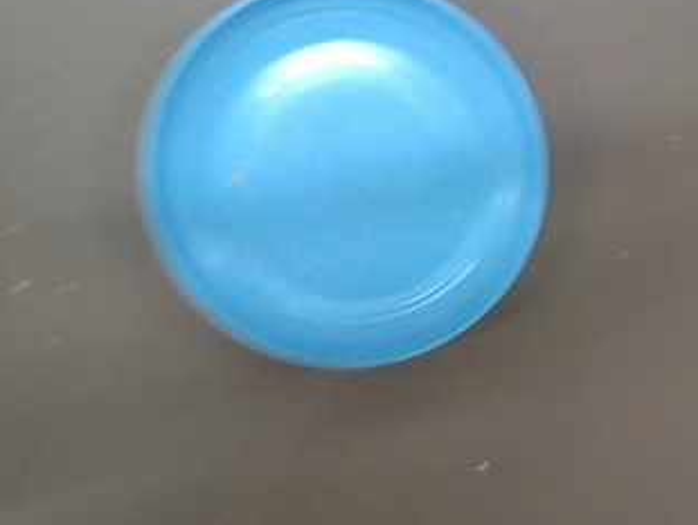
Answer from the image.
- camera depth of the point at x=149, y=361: 49.6 centimeters
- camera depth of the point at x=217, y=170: 46.0 centimeters
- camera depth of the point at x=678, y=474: 51.5 centimeters
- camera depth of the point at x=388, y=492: 51.6 centimeters
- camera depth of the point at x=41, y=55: 45.6 centimeters
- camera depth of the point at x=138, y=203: 47.5 centimeters
